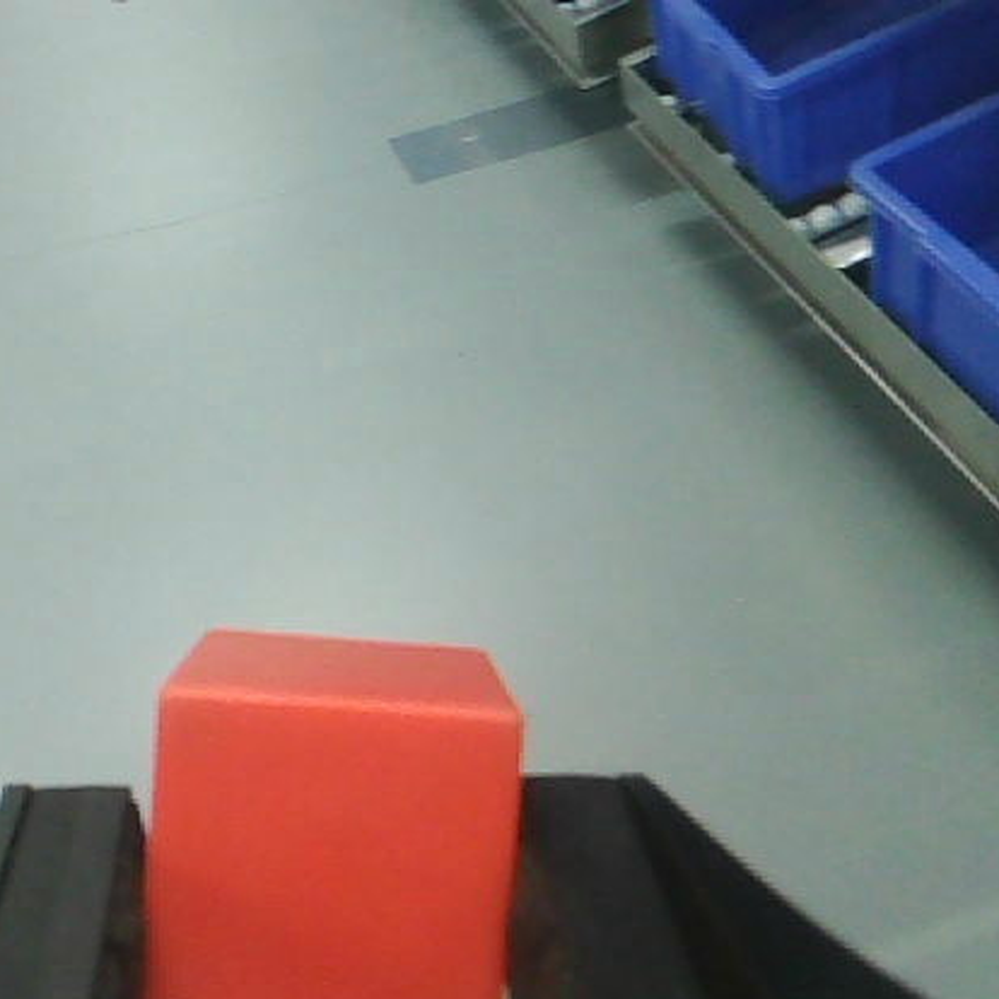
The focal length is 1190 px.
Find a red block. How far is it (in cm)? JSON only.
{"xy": [331, 855], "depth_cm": 10.2}
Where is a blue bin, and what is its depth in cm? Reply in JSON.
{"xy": [985, 194], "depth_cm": 138.7}
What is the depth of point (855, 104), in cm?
151.4
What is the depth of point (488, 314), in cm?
139.0
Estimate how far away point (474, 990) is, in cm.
8.4
